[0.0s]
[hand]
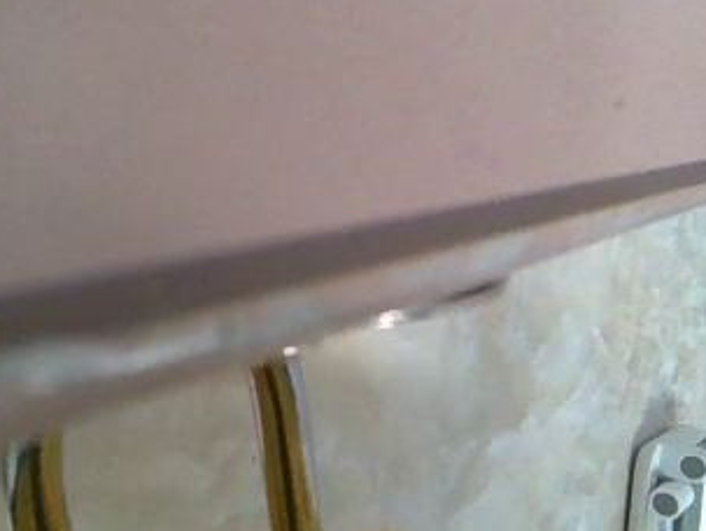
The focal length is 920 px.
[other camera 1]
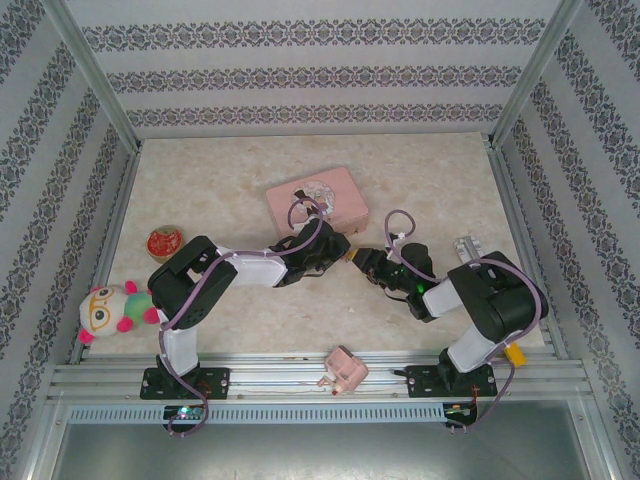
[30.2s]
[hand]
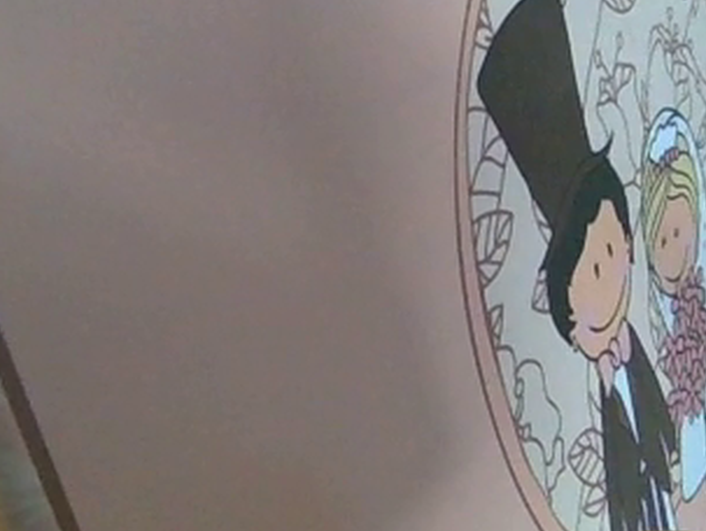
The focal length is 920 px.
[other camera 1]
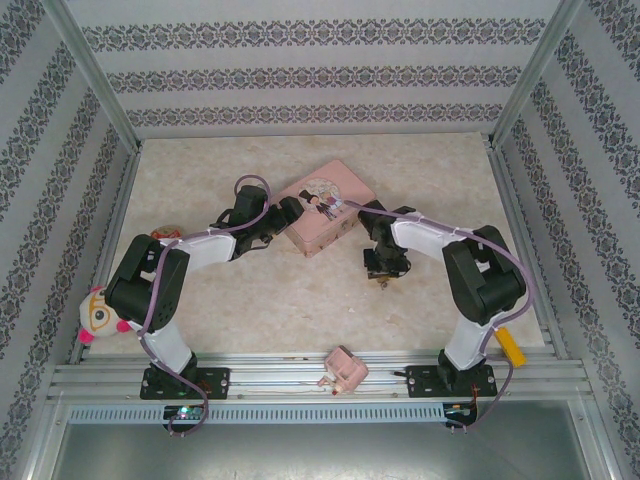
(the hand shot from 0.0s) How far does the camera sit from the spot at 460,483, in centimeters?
24.6cm
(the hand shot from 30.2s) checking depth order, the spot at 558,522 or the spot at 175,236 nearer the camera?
the spot at 175,236
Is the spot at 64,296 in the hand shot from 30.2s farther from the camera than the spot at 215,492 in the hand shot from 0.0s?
no
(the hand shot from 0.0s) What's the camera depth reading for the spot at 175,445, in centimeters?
15.0cm
